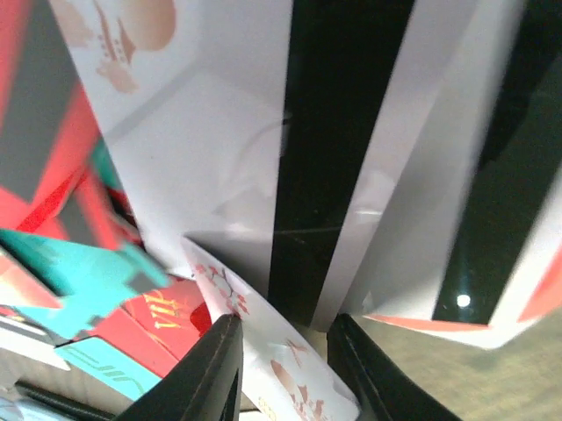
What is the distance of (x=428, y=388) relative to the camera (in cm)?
11.3

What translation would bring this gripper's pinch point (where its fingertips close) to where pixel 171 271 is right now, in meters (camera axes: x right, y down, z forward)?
(-0.033, -0.017, 0.004)

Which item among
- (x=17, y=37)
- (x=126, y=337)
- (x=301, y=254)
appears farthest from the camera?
(x=126, y=337)

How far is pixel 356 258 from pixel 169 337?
0.296 feet

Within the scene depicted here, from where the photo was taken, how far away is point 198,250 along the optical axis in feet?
0.281

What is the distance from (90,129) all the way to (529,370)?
12.6cm

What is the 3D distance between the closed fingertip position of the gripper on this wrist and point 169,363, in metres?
0.082

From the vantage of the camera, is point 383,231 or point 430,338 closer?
point 383,231

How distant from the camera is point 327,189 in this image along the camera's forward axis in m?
0.067

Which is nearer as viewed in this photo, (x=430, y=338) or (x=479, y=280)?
(x=479, y=280)

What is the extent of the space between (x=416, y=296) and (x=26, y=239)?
11.4 cm

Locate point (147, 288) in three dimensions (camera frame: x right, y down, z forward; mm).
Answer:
(-42, 25, 108)

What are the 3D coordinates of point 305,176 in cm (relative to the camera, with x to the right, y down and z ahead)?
(0.5, -0.6, 6.6)

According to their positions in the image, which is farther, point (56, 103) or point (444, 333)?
point (444, 333)

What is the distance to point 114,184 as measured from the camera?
0.080m

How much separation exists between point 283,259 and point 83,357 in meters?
0.149

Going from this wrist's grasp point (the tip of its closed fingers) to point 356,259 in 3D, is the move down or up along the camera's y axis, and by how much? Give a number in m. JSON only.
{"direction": "up", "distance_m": 0.023}

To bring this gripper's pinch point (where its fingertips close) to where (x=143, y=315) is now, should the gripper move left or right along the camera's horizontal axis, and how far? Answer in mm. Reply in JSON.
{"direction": "left", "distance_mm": 51}

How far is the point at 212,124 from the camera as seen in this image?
0.063m

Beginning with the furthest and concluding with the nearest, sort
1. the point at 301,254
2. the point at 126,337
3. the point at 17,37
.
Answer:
the point at 126,337 > the point at 301,254 > the point at 17,37

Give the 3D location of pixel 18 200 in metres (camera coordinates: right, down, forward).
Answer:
(-0.071, -0.003, 0.092)

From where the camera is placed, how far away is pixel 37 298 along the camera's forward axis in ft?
0.430

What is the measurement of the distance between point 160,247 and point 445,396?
105 mm

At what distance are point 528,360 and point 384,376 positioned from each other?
0.058 meters

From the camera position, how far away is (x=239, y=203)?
0.245 ft

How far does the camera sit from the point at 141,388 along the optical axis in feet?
0.606

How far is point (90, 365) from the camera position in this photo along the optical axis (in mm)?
180
